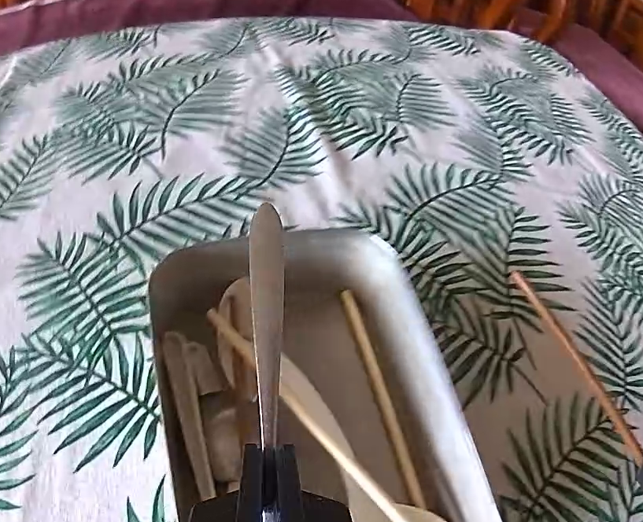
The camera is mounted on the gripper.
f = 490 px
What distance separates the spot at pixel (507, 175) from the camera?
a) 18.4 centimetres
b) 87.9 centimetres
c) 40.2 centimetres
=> c) 40.2 centimetres
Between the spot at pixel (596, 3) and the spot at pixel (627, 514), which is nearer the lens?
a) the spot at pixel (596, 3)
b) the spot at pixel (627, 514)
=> b) the spot at pixel (627, 514)
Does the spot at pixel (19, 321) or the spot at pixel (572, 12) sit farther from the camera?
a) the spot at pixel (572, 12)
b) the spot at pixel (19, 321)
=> a) the spot at pixel (572, 12)
